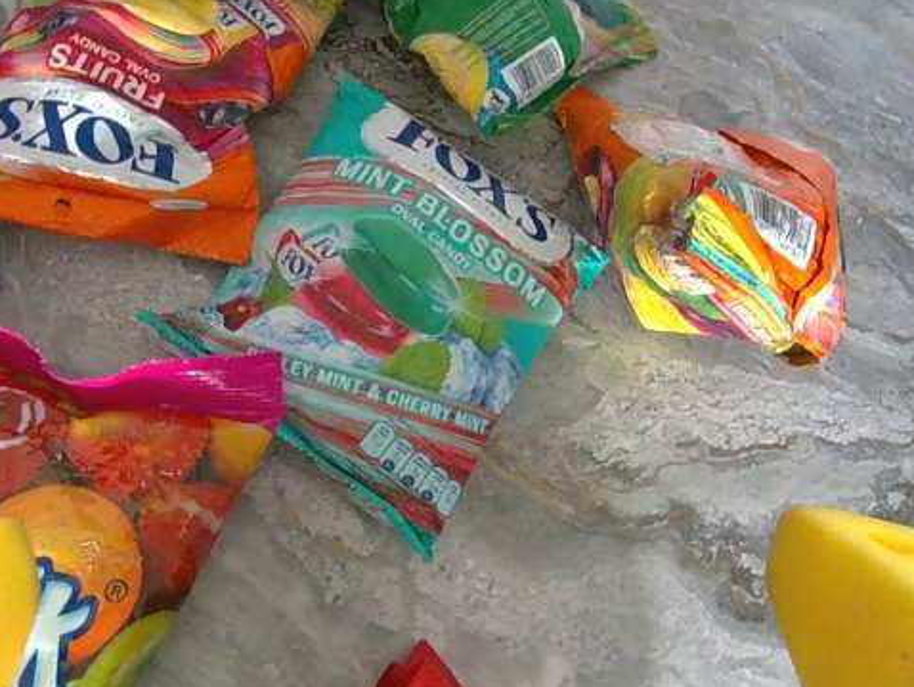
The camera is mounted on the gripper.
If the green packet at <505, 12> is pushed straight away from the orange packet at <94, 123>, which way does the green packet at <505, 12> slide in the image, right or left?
right

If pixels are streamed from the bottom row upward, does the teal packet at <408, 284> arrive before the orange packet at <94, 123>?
yes

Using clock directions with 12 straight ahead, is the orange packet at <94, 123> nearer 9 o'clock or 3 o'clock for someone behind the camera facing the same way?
9 o'clock

